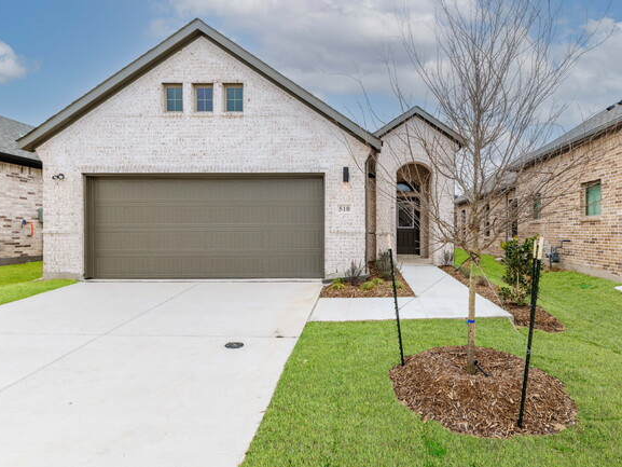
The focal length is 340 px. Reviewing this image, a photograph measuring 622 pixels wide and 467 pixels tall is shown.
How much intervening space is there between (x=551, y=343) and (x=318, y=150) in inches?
252

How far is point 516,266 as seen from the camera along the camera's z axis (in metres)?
6.10

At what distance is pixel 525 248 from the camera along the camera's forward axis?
5.99 meters

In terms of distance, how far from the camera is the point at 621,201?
8.36m

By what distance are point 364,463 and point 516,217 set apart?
238cm

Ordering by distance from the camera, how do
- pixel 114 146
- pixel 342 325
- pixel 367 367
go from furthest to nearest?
pixel 114 146 > pixel 342 325 > pixel 367 367

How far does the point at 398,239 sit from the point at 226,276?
778 centimetres

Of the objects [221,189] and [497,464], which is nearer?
[497,464]

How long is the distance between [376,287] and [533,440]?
5.42m

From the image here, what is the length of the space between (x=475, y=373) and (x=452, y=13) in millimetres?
3537

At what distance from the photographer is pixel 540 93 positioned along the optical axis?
3.11 m

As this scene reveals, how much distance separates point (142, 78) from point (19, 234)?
349 inches

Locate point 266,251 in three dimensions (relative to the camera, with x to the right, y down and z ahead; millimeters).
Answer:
(-1171, 486, 9069)

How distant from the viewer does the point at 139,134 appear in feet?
29.6

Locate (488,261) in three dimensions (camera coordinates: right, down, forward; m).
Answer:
(7.63, 1.20, 14.47)

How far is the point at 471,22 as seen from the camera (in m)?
3.25

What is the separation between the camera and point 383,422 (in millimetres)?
2610

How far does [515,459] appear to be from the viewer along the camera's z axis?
2176mm

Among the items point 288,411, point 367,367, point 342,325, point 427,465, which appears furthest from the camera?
point 342,325

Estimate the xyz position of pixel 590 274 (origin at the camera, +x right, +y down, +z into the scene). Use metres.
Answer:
(8.03, 1.18, 9.66)

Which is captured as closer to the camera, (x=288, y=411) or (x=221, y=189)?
(x=288, y=411)

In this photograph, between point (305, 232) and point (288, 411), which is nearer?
point (288, 411)

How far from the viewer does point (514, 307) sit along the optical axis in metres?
6.09
